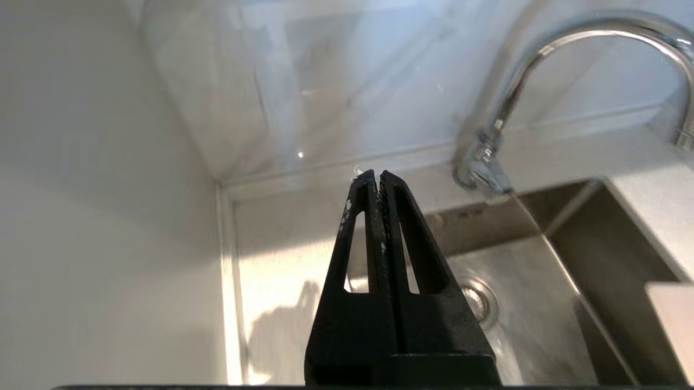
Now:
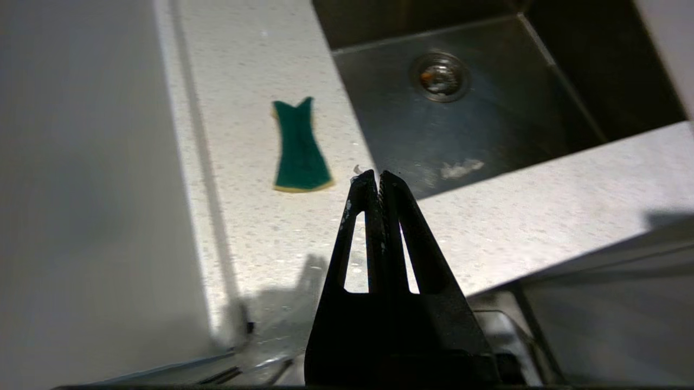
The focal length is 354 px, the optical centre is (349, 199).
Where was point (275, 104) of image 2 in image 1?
out of view
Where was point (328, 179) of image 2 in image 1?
out of view
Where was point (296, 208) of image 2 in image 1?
out of view
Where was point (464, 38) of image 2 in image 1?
[493, 262]
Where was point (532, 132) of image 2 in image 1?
[563, 374]
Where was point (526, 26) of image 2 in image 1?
[551, 250]
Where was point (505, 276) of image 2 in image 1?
out of view
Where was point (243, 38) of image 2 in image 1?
[299, 347]
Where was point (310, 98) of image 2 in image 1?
out of view
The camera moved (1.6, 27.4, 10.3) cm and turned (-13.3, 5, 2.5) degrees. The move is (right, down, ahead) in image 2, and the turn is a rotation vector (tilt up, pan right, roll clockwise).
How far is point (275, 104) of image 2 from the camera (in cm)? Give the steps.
In image 1: out of view, so can't triangulate
Estimated depth ≈ 35.6 cm
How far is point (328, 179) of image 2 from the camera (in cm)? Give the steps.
In image 1: out of view, so can't triangulate
Estimated depth ≈ 33.6 cm
